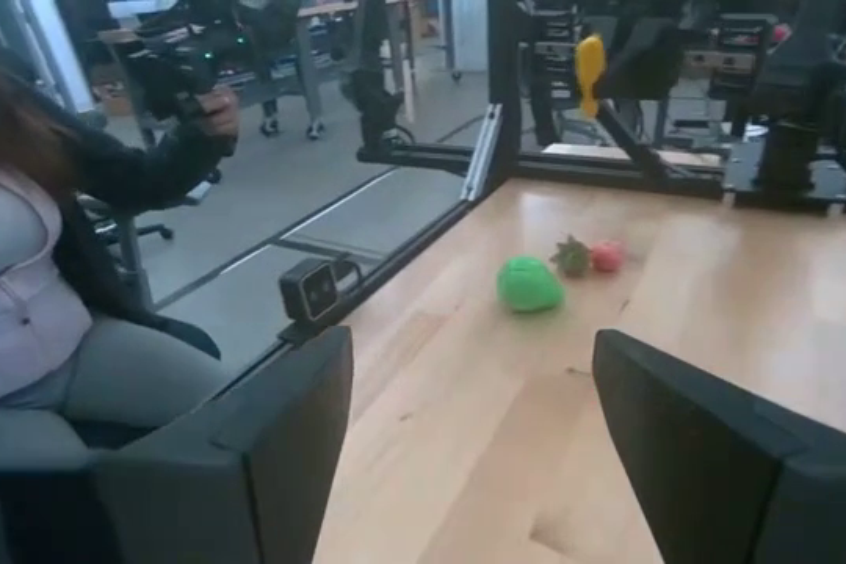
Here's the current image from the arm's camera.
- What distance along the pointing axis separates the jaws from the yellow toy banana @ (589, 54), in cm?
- Roughly 28.2 cm.
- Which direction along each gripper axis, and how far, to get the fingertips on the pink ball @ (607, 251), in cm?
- Measured from the fingertips in the tool frame, the pink ball @ (607, 251) lies 17.2 cm to the right, 9.9 cm down and 39.4 cm forward.
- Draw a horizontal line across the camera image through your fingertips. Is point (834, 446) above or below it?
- In the camera image, point (834, 446) is below the fingertips.
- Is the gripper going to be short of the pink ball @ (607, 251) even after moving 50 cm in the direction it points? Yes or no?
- no
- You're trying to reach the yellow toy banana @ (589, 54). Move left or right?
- Right, as far as I can tell.
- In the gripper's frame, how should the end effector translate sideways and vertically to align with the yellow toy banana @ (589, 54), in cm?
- Move 10.1 cm to the right and 7.8 cm up.
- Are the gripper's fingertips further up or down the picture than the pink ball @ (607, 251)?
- In the picture, the gripper's fingertips appear further down.
